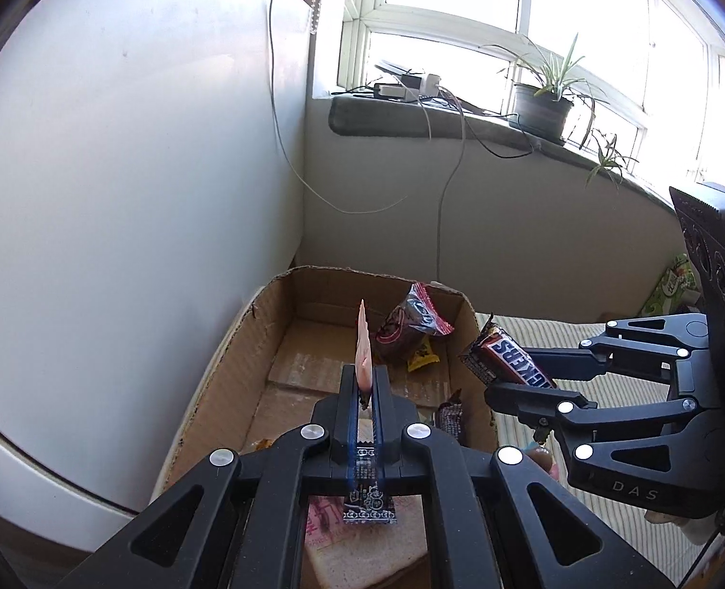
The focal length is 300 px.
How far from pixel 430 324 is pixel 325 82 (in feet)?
1.984

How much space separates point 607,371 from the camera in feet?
0.375

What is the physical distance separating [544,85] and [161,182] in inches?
26.58

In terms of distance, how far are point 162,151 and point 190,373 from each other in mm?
193

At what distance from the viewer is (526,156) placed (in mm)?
487

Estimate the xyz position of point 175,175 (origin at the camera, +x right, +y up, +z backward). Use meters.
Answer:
(-0.144, 0.092, -0.180)

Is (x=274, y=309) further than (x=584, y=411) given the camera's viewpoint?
Yes

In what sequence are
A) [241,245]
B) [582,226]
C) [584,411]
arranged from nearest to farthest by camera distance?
[584,411] → [241,245] → [582,226]

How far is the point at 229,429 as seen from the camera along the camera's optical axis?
167mm

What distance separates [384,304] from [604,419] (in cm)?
20.6

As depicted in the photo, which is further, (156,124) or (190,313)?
(190,313)

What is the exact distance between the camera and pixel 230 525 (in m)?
0.050

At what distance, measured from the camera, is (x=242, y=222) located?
32.4 centimetres

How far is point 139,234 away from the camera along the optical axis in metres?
0.154

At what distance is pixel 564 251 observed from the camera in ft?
1.978

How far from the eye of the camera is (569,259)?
2.013 ft

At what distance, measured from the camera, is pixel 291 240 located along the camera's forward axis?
0.565 metres

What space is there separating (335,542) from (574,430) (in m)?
0.126

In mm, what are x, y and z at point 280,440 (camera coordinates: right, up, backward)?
(-23, -41, -73)

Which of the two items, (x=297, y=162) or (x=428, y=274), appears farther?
(x=428, y=274)

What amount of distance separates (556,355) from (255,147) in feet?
1.212

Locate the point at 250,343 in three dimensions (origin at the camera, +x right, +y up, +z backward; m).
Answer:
(-0.083, -0.036, -0.206)

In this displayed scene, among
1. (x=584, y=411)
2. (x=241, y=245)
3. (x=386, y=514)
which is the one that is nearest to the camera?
(x=584, y=411)
